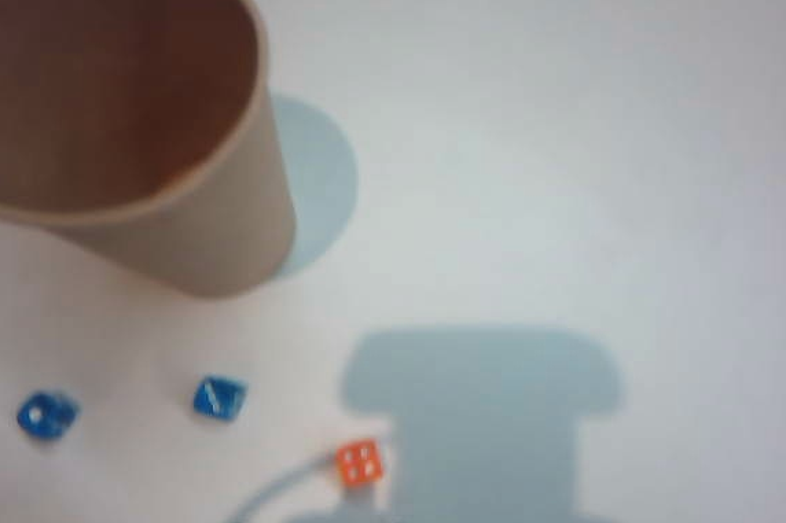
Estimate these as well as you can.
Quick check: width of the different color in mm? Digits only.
13

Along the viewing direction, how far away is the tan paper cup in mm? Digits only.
196

